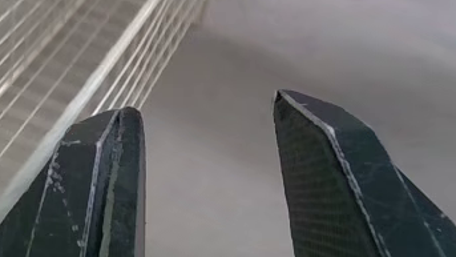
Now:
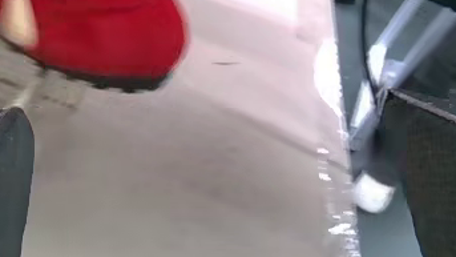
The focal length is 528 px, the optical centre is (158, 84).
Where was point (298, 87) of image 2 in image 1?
[442, 27]
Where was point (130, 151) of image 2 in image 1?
[254, 72]
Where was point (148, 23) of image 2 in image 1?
moved
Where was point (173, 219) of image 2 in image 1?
hidden
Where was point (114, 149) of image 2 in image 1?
[238, 69]
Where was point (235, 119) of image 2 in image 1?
[369, 52]
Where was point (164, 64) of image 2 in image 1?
moved
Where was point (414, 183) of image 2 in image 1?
on the gripper
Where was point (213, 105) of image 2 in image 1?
[344, 38]
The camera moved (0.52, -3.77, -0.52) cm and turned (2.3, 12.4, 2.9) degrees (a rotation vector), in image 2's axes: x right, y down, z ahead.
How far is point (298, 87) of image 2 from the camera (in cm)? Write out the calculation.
Match in image 1: (442, 27)
Lens distortion: small
Corrected for the turn = (442, 27) rotated by (-2.3, -12.4, -2.9) degrees = (305, 42)
Parallax in y = 42 − 87 = -45 px
Pixels from centre = 42 − 84 = -42 px
Depth = (focal length × move down − pixels from centre × move ahead) / parallax = (528 × (-3.77) − (-42) × (-0.52)) / (-45) = (-1990.56 − 21.84) / (-45) = -2012.4 / (-45) = 44.7 cm
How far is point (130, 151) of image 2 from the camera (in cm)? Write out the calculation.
Match in image 1: (254, 72)
Lens distortion: small
Corrected for the turn = (254, 72) rotated by (-2.3, -12.4, -2.9) degrees = (139, 91)
Parallax in y = 91 − 151 = -60 px
Pixels from centre = 91 − 84 = 7 px
Depth = (focal length × move down − pixels from centre × move ahead) / parallax = (528 × (-3.77) − 7 × (-0.52)) / (-60) = (-1990.56 − (-3.64)) / (-60) = -1986.92 / (-60) = 33.1 cm
